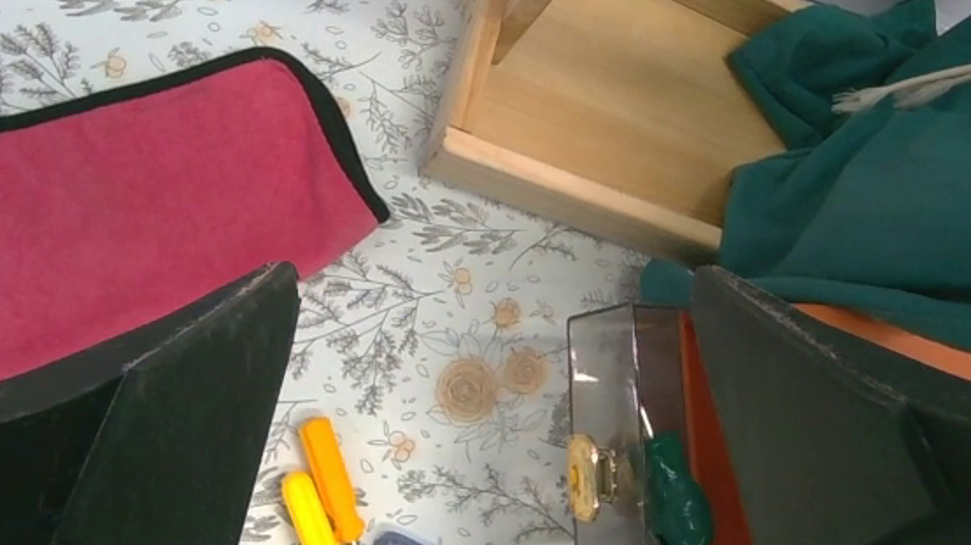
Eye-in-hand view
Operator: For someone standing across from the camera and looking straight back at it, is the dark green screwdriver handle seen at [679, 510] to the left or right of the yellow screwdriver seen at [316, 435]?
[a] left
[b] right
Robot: a
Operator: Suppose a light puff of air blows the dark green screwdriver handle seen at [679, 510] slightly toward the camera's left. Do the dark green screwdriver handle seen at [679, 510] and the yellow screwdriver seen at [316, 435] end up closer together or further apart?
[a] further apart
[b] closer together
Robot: b
